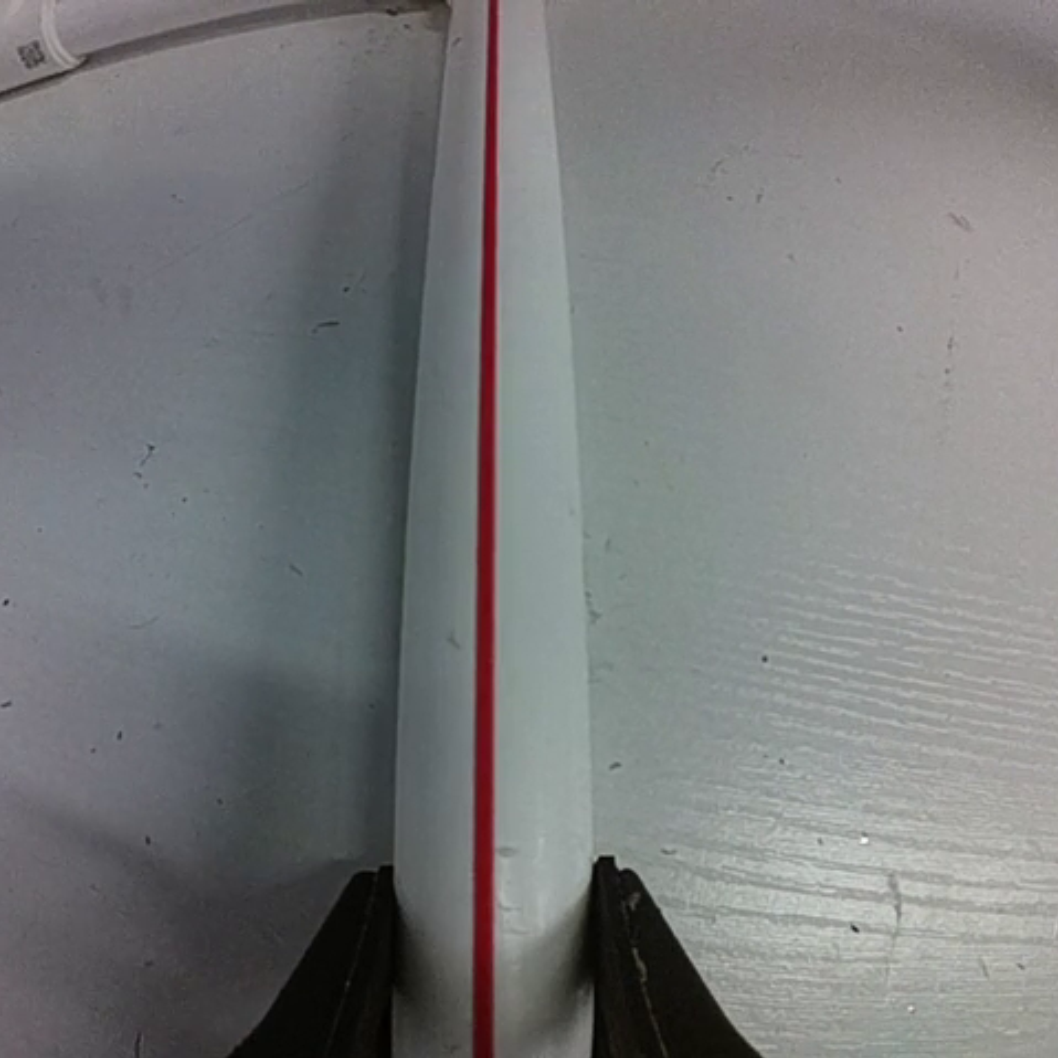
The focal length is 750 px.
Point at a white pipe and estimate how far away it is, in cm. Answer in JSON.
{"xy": [537, 851], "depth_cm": 8.8}
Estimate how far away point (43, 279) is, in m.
0.16
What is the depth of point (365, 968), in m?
0.07
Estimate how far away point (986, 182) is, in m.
0.16
